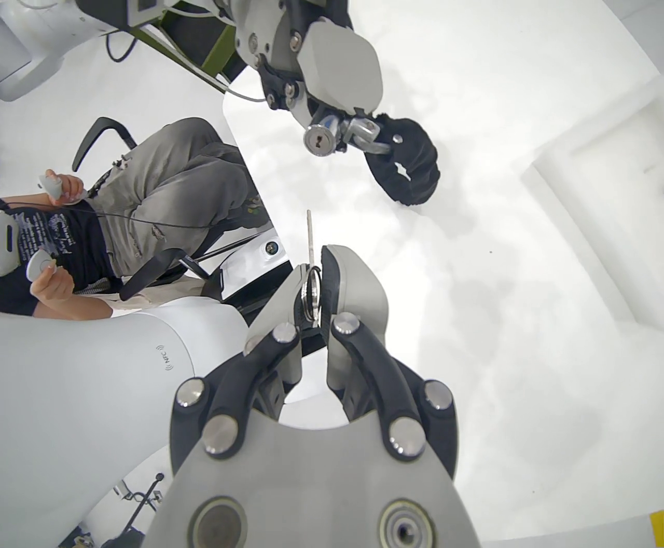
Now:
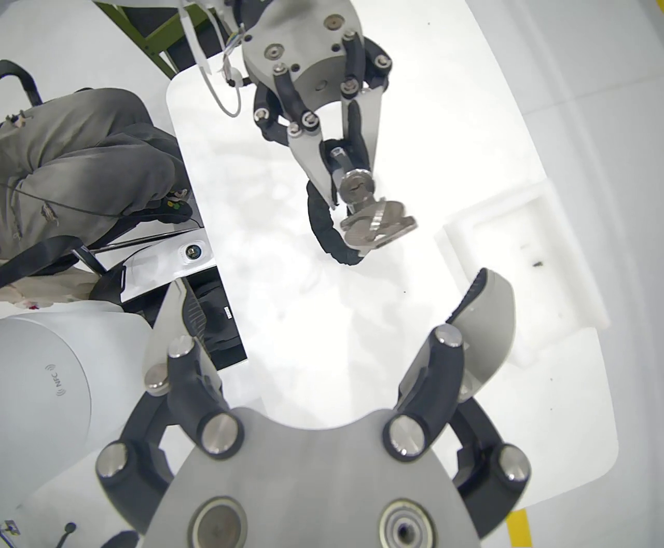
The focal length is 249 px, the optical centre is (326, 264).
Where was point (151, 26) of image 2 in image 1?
[204, 54]
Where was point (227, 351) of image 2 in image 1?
[313, 337]
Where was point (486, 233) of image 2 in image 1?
[592, 160]
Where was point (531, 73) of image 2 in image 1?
out of view
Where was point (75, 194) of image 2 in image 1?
[173, 213]
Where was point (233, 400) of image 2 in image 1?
[324, 383]
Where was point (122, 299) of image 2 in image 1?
[223, 296]
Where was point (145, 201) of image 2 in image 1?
[226, 210]
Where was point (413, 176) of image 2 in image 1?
[480, 113]
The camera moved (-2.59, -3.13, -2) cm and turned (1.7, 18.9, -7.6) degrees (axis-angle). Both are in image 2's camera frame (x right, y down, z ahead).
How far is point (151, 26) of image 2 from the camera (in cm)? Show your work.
Same point in image 1: (204, 54)
Lens distortion: too large to triangulate
Depth by eye ≈ 63.8 cm
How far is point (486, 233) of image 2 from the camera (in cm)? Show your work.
Same point in image 1: (592, 160)
Lens distortion: too large to triangulate
Depth by eye ≈ 40.2 cm
